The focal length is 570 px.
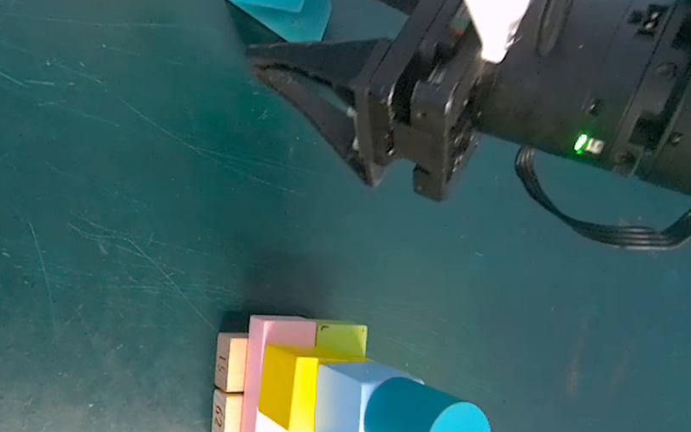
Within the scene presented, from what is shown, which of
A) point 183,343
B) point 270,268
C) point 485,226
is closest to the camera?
point 183,343

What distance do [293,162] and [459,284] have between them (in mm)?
135

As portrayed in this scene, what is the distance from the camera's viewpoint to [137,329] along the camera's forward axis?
0.256 metres

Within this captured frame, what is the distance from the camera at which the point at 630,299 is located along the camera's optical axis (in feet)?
1.585

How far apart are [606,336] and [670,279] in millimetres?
82

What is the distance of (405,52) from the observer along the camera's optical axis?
217mm

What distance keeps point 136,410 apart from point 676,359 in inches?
16.75

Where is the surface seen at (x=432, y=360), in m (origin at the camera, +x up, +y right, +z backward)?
(-0.081, 0.047, -0.369)

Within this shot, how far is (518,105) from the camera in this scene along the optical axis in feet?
0.726

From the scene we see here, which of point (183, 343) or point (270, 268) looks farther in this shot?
point (270, 268)

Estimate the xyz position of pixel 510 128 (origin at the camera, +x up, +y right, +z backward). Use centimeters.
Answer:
(2.8, 5.4, -22.5)

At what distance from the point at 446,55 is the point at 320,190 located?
0.385ft

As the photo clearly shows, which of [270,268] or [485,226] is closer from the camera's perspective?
[270,268]

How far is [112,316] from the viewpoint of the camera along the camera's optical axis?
0.814 ft

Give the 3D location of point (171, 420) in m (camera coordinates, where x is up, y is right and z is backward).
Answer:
(-0.094, -0.084, -0.267)

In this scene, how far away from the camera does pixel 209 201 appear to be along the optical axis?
0.912 ft

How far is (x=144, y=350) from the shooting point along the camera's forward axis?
258 millimetres

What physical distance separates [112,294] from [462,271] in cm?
21.9

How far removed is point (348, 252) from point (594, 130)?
0.146 meters

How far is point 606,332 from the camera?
46.7cm

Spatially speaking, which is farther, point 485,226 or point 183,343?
point 485,226

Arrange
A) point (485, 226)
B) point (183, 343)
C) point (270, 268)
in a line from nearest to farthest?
point (183, 343) < point (270, 268) < point (485, 226)

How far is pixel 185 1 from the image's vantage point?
26.9 cm
